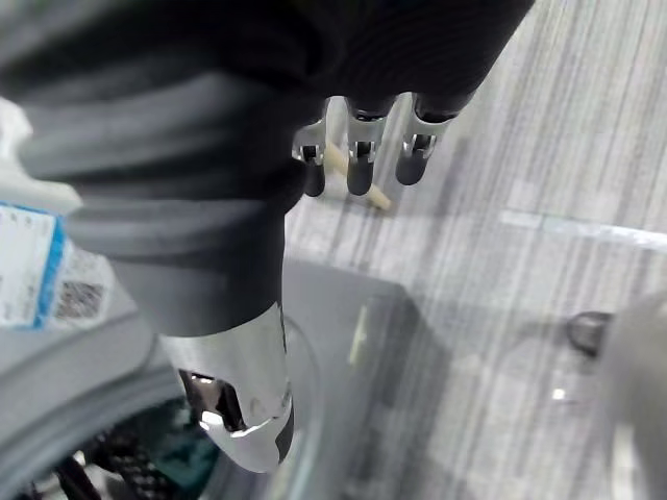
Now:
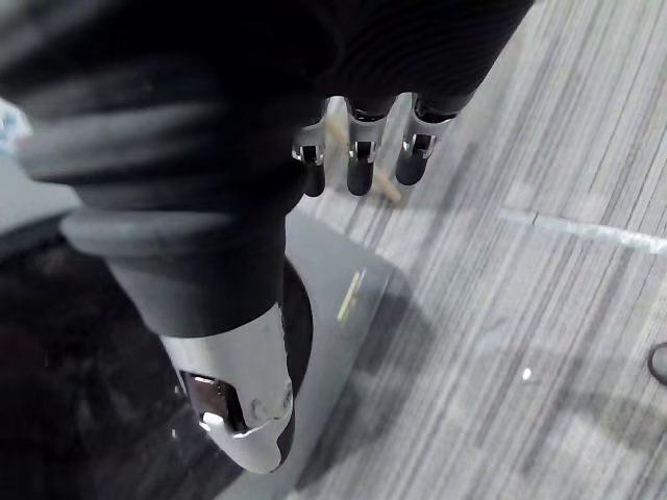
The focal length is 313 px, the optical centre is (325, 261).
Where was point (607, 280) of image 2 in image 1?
[631, 286]
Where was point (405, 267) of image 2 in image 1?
[407, 282]
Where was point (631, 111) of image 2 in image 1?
[633, 97]
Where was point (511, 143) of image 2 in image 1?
[506, 137]
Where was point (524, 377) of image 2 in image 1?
[557, 397]
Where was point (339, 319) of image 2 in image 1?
[351, 362]
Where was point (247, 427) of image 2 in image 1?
on the gripper
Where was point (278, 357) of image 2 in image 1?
on the gripper
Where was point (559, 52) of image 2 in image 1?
[545, 31]
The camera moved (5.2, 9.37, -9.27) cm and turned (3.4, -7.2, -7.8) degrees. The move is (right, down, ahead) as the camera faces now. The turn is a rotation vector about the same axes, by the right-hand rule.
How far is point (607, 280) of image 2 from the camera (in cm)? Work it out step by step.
In image 1: (631, 286)
Lens distortion: small
Corrected for the turn = (631, 286) rotated by (-3.4, 7.2, 7.8) degrees = (715, 361)
Disparity in x = 715 - 607 = 108 px
Pixels from centre = 715 - 325 = 390 px
Depth = (focal length × move right - pixels from centre × move ahead) / disparity = (313 × 5.2 - 390 × (-9.27)) / 108 = (1627.6 - (-3615.3)) / 108 = 5242.9 / 108 = 48.5 cm
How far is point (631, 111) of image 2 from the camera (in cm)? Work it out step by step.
In image 1: (633, 97)
Lens distortion: too large to triangulate
Depth ≈ 51.7 cm
